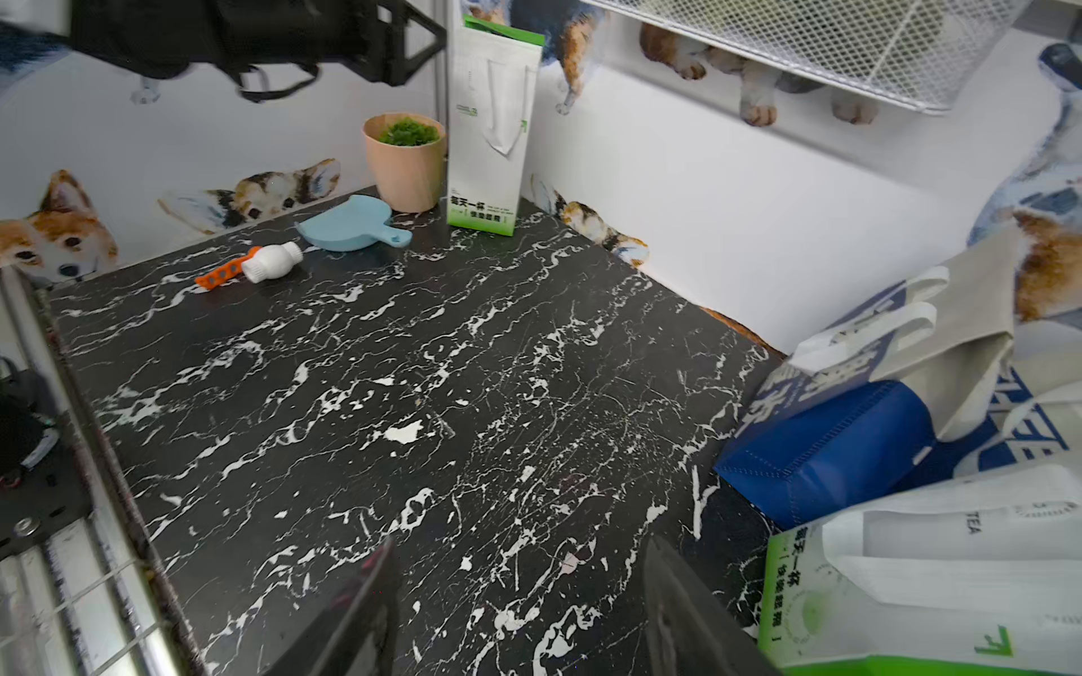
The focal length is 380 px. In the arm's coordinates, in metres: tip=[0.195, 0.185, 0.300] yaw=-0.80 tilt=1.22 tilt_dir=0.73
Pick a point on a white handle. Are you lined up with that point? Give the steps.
White handle: at (956, 585)
Spot straight below the gripper: (486, 673)
Offset right in the picture ≈ 0.253 m
Offset up in the picture ≈ 0.027 m
Picture right, in the arm's axes = (cos(yaw), sin(yaw)) = (cos(-0.80), sin(-0.80)) = (0.697, -0.717)
Picture up, in the arm's axes = (-sin(yaw), cos(yaw)) = (0.717, 0.697)
Move = offset right × picture right + offset up × picture up = 0.253 × (0.697, -0.717) + 0.027 × (0.717, 0.697) = (0.196, -0.163) m
New position = tip + move = (0.195, 0.185) + (0.196, -0.163) = (0.391, 0.022) m
Distance to move = √(0.196² + (-0.163)²) = 0.255 m
Lined up (within 0.02 m)? 0.255 ≥ 0.02, so no
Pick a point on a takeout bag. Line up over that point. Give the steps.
Takeout bag: at (881, 388)
Spot straight below the gripper: (486, 673)
Offset right in the picture ≈ 0.288 m
Offset up in the picture ≈ 0.152 m
Picture right, in the arm's axes = (cos(yaw), sin(yaw)) = (cos(-0.80), sin(-0.80)) = (0.697, -0.717)
Picture up, in the arm's axes = (-sin(yaw), cos(yaw)) = (0.717, 0.697)
Move = offset right × picture right + offset up × picture up = 0.288 × (0.697, -0.717) + 0.152 × (0.717, 0.697) = (0.310, -0.101) m
New position = tip + move = (0.195, 0.185) + (0.310, -0.101) = (0.505, 0.084) m
Distance to move = √(0.310² + (-0.101)²) = 0.326 m
Lined up before moving (within 0.02 m)? 0.326 ≥ 0.02, so no
